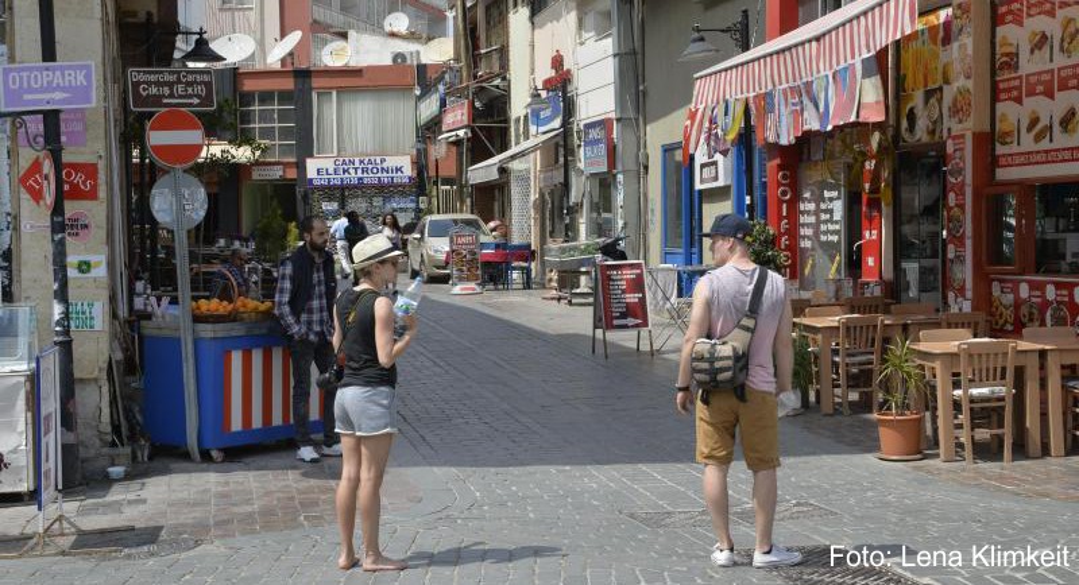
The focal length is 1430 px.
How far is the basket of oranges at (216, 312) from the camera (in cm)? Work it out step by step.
Edge pixels: (191, 310), (236, 310)
Actual size: about 33.2 cm
Size in pixels = 236 - 191 = 45 px
Depth = focal length * actual size / size in pixels = 1430 * 33.2 / 45 = 1055.0 cm
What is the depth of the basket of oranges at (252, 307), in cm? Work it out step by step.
Edge pixels: (236, 309), (273, 309)
Actual size: about 28.3 cm
Size in pixels = 273 - 236 = 37 px
Depth = focal length * actual size / size in pixels = 1430 * 28.3 / 37 = 1093.8 cm
